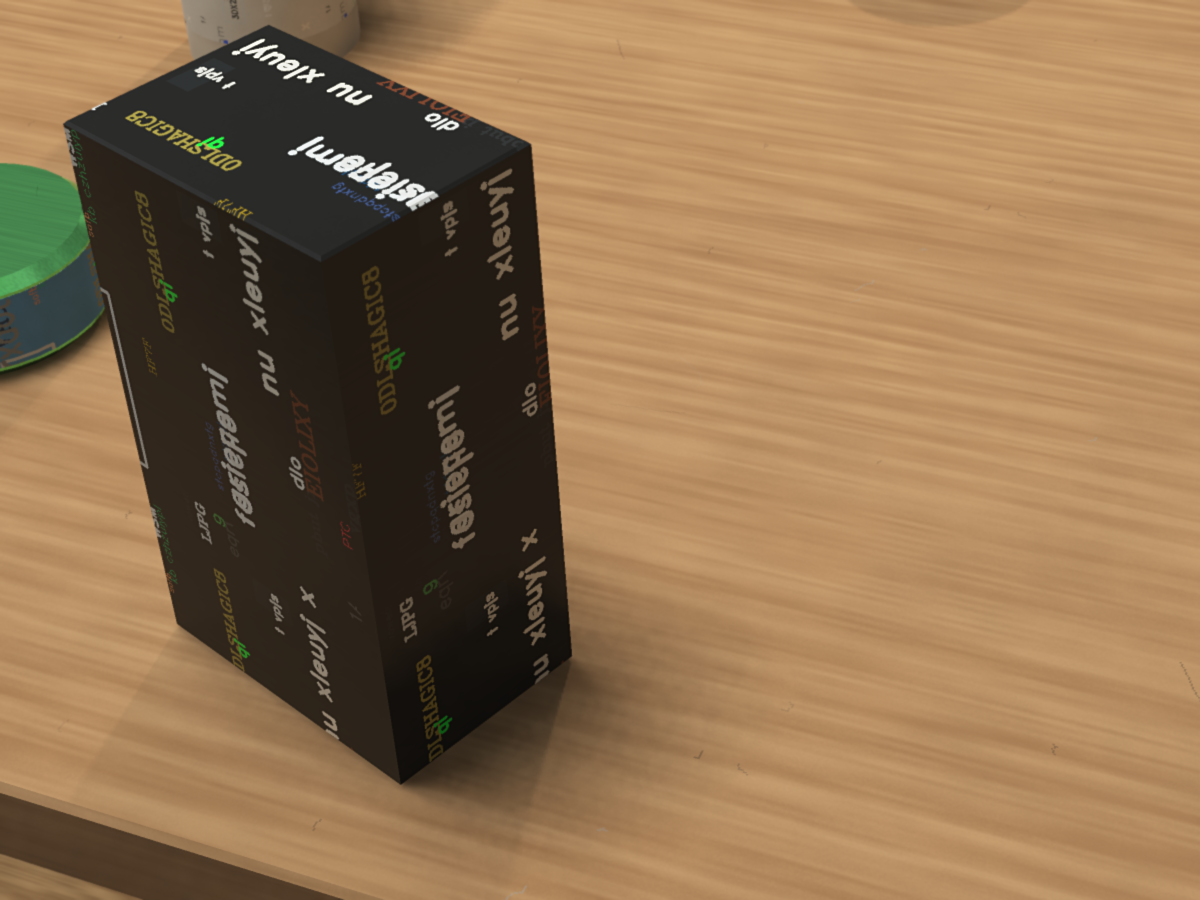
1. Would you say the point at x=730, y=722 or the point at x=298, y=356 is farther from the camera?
the point at x=730, y=722
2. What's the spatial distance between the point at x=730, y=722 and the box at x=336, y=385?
15 centimetres
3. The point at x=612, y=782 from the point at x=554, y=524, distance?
7 centimetres
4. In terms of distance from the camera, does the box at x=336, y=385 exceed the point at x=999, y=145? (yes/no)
no
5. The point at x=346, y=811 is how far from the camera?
56 centimetres
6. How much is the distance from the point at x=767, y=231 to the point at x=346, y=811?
29 centimetres
